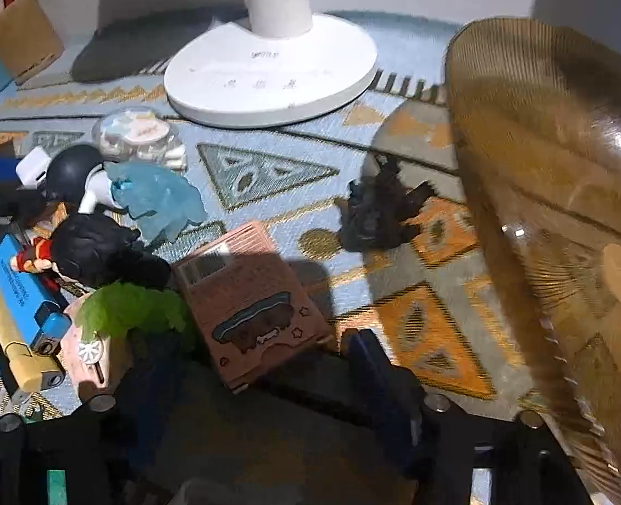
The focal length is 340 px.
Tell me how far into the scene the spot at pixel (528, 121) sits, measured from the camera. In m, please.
Approximately 0.162 metres.
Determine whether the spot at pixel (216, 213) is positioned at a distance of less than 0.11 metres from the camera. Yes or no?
no
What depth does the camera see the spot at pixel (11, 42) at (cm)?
25.1 centimetres from the camera.
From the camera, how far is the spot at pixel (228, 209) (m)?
Close to 0.164 metres.
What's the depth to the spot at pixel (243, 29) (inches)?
Looks like 9.3 inches.
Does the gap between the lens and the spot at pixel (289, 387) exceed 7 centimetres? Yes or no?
yes
